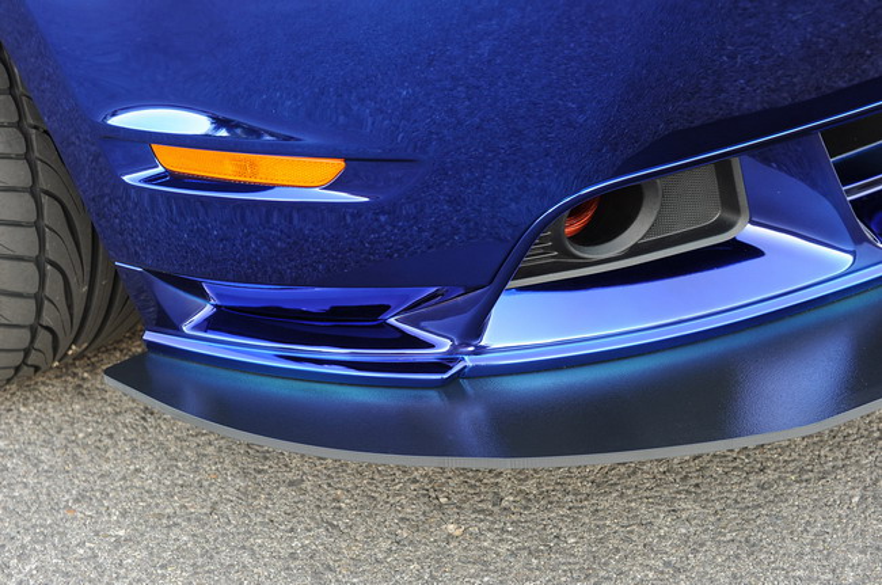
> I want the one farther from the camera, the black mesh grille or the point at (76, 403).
point at (76, 403)
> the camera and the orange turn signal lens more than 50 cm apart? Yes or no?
Yes.
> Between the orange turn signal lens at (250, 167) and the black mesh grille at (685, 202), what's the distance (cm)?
36
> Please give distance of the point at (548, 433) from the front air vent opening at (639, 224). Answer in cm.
20
